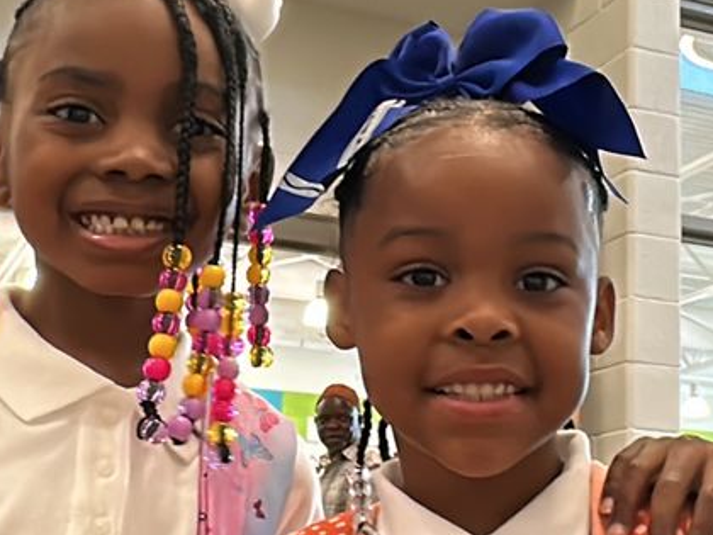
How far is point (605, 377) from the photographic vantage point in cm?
334

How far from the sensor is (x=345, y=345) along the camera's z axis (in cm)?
109

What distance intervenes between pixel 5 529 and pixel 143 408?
132 millimetres

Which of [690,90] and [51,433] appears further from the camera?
[690,90]

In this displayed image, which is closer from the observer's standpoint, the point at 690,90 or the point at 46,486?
the point at 46,486

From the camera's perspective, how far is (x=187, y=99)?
110 centimetres

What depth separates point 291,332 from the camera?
4476 mm

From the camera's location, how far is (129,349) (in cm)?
115

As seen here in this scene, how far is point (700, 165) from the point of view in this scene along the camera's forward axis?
4506mm

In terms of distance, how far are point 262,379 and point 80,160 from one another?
435 cm

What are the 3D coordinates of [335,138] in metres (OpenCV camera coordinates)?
(-0.02, -0.10, 1.13)

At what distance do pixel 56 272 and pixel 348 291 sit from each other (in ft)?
0.78

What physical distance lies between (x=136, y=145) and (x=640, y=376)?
2.37 m

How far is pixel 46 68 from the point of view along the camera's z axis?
110cm

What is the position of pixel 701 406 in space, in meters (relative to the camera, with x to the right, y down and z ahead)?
(1.22, 0.49, 4.89)

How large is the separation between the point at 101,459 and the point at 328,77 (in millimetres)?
2990

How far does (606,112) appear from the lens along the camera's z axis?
43.1 inches

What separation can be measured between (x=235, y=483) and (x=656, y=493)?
1.09ft

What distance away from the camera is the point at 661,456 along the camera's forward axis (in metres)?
1.07

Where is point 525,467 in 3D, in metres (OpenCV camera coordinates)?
(0.13, 0.16, 1.08)
